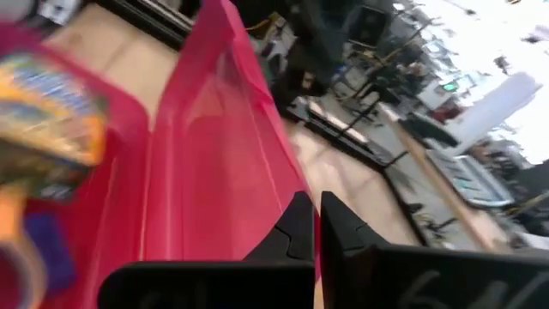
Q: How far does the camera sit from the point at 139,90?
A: ~341 mm
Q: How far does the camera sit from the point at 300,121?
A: ~580 mm
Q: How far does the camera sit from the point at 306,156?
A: ~506 mm
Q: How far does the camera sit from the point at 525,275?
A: ~34 mm
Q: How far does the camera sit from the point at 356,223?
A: ~75 mm
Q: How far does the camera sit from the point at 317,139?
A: ~593 mm
